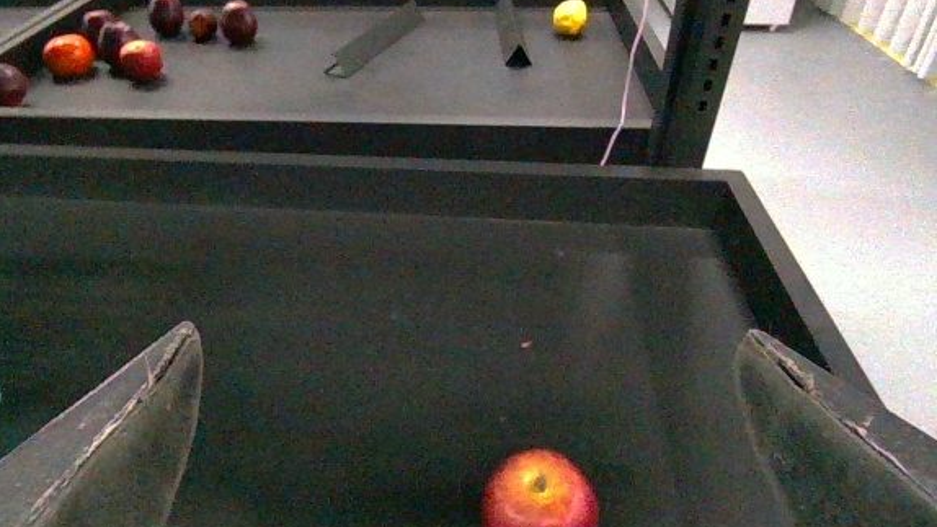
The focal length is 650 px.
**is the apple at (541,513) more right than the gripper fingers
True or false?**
True

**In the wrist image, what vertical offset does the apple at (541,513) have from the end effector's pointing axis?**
0.320 m down

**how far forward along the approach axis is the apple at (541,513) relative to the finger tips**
0.192 m

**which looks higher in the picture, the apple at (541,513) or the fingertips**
The fingertips

